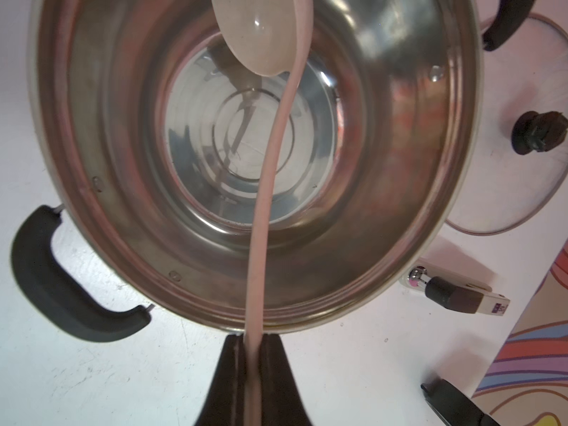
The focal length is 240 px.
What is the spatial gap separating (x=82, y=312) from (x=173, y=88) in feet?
0.618

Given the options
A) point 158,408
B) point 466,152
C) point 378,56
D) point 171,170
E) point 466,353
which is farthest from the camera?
point 466,353

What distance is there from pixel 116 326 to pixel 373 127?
246 mm

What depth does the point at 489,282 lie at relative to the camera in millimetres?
384

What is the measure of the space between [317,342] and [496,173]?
1.031 feet

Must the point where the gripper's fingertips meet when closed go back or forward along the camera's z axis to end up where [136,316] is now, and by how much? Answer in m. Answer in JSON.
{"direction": "forward", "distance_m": 0.043}

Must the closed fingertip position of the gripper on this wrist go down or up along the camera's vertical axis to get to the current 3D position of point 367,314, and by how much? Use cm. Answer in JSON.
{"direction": "down", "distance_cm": 7.9}

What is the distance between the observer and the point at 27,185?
202mm

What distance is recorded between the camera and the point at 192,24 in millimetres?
198

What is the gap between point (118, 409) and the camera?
27.0 cm

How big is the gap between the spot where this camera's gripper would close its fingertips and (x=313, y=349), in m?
0.267

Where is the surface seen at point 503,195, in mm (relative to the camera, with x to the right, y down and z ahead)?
(294, -22, 356)

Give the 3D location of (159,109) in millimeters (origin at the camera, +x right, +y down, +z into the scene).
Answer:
(-118, -91, 213)

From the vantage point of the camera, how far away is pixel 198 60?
218mm

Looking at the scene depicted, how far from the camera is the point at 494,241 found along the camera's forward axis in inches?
14.57

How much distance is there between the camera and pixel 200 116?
230 mm

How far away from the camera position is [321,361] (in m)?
0.335

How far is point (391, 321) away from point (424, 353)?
3.36 inches

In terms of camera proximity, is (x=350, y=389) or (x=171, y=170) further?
(x=350, y=389)

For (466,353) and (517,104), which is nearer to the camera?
(517,104)

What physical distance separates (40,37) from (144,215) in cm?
11.0

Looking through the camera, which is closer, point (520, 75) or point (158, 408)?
point (158, 408)

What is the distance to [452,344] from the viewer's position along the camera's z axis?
1.287ft

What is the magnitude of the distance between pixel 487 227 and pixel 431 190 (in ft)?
0.804

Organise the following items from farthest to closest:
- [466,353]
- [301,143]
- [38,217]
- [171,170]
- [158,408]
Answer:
[466,353], [158,408], [301,143], [171,170], [38,217]

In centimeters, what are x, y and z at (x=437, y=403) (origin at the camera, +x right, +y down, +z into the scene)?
(21.5, 25.2, 36.3)

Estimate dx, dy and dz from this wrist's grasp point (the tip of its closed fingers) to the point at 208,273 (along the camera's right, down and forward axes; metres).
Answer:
(-0.051, -0.006, 0.087)
